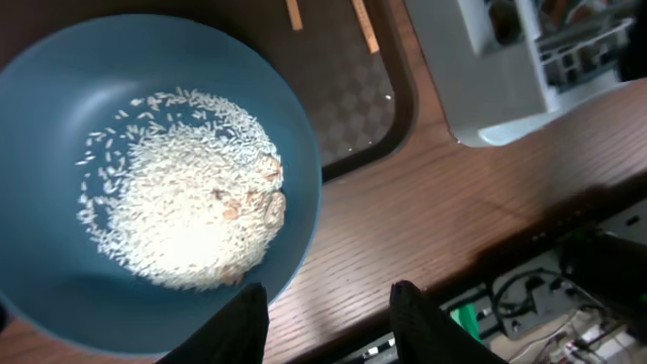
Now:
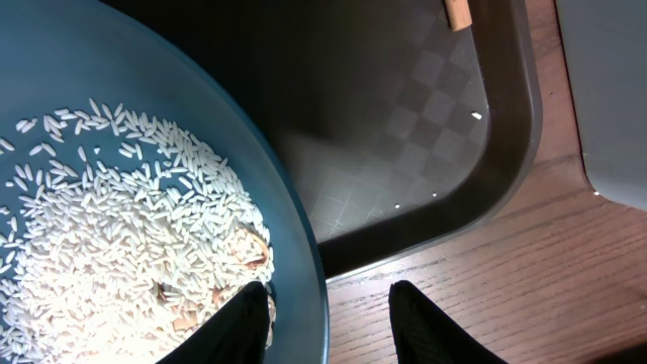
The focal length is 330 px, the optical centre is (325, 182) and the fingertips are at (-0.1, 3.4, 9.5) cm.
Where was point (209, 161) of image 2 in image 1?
[245, 119]
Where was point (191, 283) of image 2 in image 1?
[235, 188]
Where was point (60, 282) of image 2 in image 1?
[152, 193]
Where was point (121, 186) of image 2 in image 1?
[193, 135]
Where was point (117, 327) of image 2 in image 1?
[189, 218]
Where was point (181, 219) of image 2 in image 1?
[228, 153]
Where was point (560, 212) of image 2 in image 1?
[440, 154]
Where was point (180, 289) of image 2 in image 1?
[229, 192]
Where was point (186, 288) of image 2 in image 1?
[232, 191]
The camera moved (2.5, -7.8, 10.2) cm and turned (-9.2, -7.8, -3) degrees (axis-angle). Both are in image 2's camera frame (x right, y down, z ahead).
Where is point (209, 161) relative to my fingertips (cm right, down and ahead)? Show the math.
Same point in image 1: (245, 119)
Lens distortion: small
Without the rotation = (245, 119) rotated by (9.2, 7.8, 3) degrees = (294, 61)
Disparity in y = 61 - 161 = -100 px
Pixels from centre = 61 - 182 = -121 px
Depth = (focal length * move down - pixels from centre * move ahead) / disparity = (330 * (-7.8) - (-121) * 10.2) / (-100) = (-2574 - (-1234.2)) / (-100) = -1339.8 / (-100) = 13.4 cm
Right of the camera = (x - centre x) * depth / focal length = (209 - 325) * 13.4 / 330 = -4.7 cm
Down from the camera = (y - centre y) * depth / focal length = (161 - 182) * 13.4 / 330 = -0.9 cm
Offset = (right, down, depth) - fingertips = (-4.7, -0.9, 13.4) - (-0.1, 3.4, 9.5) = (-4.6, -4.3, 3.9) cm
Between the fingers? no
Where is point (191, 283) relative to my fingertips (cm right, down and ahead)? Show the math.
Same point in image 1: (235, 188)
Lens distortion: small
Without the rotation = (235, 188) rotated by (9.2, 7.8, 3) degrees = (282, 132)
Disparity in y = 132 - 283 = -151 px
Pixels from centre = 132 - 182 = -50 px
Depth = (focal length * move down - pixels from centre * move ahead) / disparity = (330 * (-7.8) - (-50) * 10.2) / (-151) = (-2574 - (-510)) / (-151) = -2064 / (-151) = 13.7 cm
Right of the camera = (x - centre x) * depth / focal length = (191 - 325) * 13.7 / 330 = -5.6 cm
Down from the camera = (y - centre y) * depth / focal length = (283 - 182) * 13.7 / 330 = 4.2 cm
Offset = (right, down, depth) - fingertips = (-5.6, 4.2, 13.7) - (-0.1, 3.4, 9.5) = (-5.5, 0.8, 4.2) cm
Between the fingers? no
